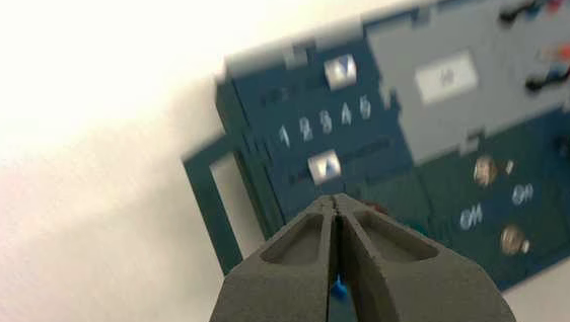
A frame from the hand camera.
Relative to the camera, is the point at (239, 114) nearer than the point at (112, 169)? Format: JSON -> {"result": true}
The point at (158, 156) and the point at (57, 94): distance? Measure in inches. Format: JSON -> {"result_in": 3.7}
Checking: how far is the point at (239, 114) from the point at (23, 22)? Measure in inches. Format: JSON -> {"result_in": 8.1}
Is distance camera to the point at (23, 22) smaller than 7 in? Format: JSON -> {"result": false}
What's the distance to the point at (142, 160) from the camera position? Measure in inches. Format: JSON -> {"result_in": 14.3}
Give me the direct distance from the point at (301, 37) to the point at (112, 169). Measure in inches. Format: JSON -> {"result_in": 7.7}
Quick sanity check: the point at (57, 94) more than 30 in out from the camera? Format: JSON -> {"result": false}
